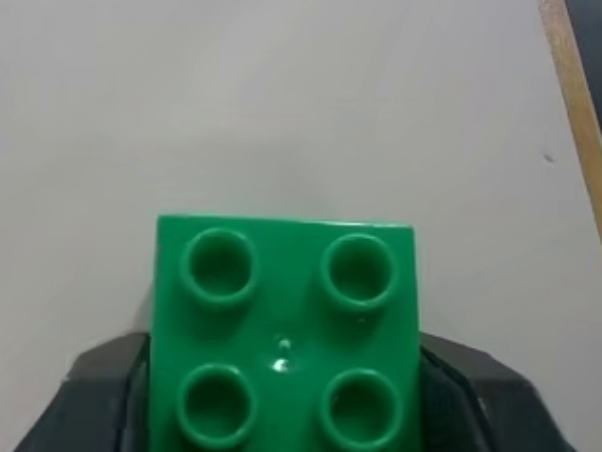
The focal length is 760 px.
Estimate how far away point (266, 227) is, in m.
0.096
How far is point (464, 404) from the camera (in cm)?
7.6
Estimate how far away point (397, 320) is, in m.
0.091
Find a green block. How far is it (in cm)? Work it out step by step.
Location: (285, 324)
Edge pixels: (153, 346), (418, 356)
Apparent size = √((418 − 153)² + (356 − 346)²) = 265 px
Physical size ≈ 3.2 cm
Depth = focal length × physical size ÷ apparent size = 760 × 3.2 ÷ 265 = 9.2 cm
